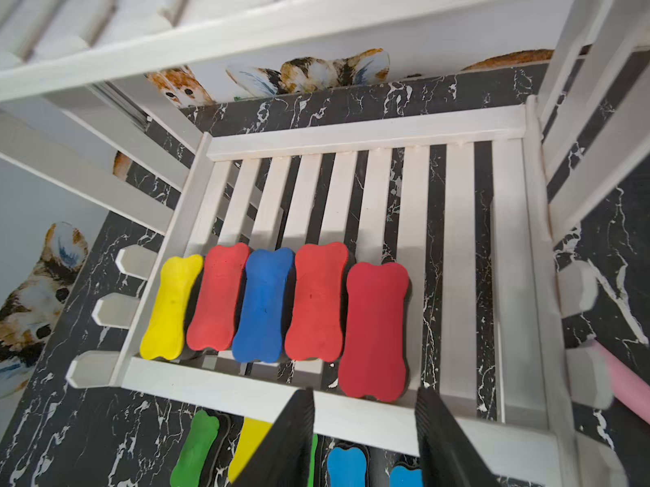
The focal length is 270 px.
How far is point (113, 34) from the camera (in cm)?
8.4
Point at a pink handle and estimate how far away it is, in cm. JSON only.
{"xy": [633, 391], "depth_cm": 21.9}
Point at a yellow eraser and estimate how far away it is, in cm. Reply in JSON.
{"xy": [164, 335], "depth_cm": 19.1}
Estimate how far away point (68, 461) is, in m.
0.350
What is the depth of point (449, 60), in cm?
42.1
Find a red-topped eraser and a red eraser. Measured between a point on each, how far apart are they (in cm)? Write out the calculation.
Red-topped eraser: at (313, 339), depth ~ 16.6 cm
Red eraser: at (373, 369), depth ~ 15.2 cm
Offset across the image ~ 3.8 cm
Depth offset = 16.6 - 15.2 = 1.4 cm
Straight-line distance = sqrt(offset across the image**2 + depth offset**2) = sqrt(3.8**2 + 1.4**2) = 4.0 cm
